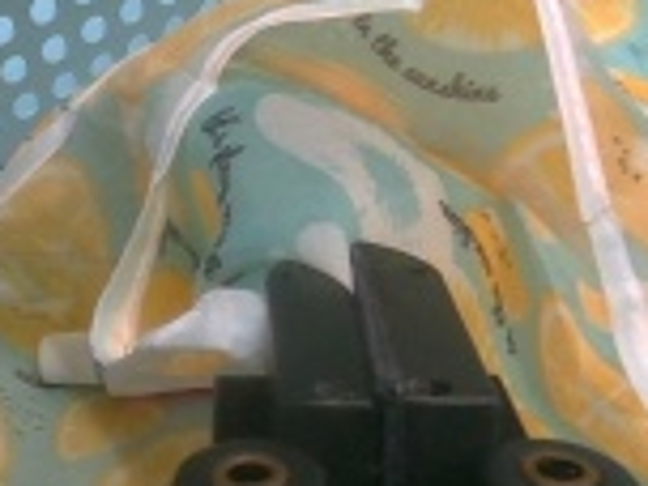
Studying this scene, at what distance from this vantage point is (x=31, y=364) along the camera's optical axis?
25.4 cm

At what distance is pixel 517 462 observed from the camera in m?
0.073

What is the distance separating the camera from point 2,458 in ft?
0.781

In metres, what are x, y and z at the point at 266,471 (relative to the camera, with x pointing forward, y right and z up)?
(0.072, -0.005, -0.018)

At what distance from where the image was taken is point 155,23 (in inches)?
12.51

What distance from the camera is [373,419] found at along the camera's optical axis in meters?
0.081

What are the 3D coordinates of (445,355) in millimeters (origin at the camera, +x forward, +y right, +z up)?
(88, 11, -11)

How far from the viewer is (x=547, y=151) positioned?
177mm

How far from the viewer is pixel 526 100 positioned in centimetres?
17.6

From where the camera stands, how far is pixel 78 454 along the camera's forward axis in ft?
0.787
